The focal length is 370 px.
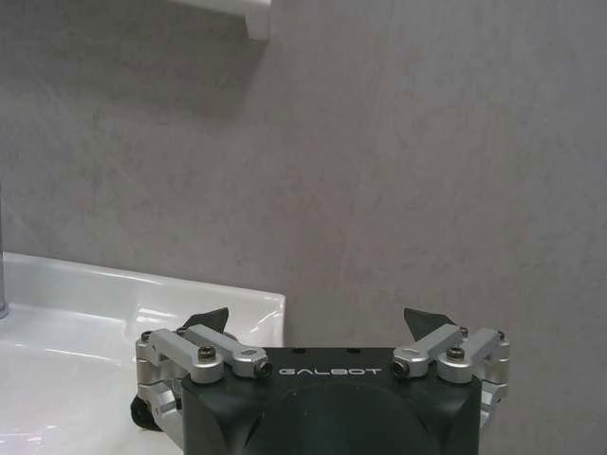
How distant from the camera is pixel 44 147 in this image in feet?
1.70

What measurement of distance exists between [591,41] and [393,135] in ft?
1.04

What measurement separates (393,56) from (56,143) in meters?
0.49

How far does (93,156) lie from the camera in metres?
0.53

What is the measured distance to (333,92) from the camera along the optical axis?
52.8 centimetres

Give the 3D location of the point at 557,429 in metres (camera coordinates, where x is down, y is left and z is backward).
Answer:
(0.369, -0.478, -0.673)

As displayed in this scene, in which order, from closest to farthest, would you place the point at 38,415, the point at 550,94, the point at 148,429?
the point at 148,429 < the point at 38,415 < the point at 550,94

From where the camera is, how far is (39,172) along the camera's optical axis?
0.53 metres

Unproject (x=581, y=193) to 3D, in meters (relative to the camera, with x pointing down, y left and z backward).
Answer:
(-0.058, -0.452, -0.581)

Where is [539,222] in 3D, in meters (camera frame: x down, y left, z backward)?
(-0.013, -0.388, -0.587)

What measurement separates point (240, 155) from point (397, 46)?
27.3 centimetres

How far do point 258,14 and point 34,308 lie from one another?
0.51 metres

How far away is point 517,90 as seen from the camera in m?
0.54

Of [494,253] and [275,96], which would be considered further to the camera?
[494,253]

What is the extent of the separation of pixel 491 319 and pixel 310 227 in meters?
0.35

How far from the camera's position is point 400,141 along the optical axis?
0.55 meters

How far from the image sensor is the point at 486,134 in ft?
1.81

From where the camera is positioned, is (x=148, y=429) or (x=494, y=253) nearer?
(x=148, y=429)

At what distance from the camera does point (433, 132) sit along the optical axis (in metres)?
0.55

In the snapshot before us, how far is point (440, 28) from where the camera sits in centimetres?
51.7

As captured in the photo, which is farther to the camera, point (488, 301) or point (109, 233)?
point (488, 301)

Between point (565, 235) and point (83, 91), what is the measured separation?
2.508ft

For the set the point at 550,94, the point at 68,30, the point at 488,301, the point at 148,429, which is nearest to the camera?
the point at 148,429
